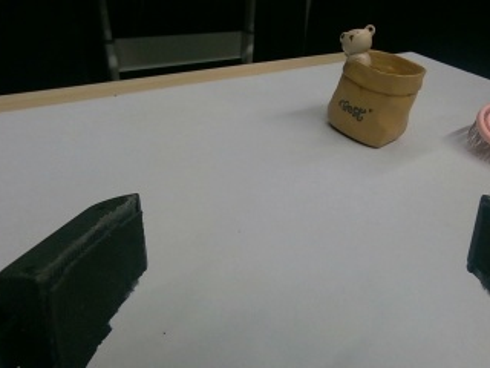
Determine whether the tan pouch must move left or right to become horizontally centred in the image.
Left
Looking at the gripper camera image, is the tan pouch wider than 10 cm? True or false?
False
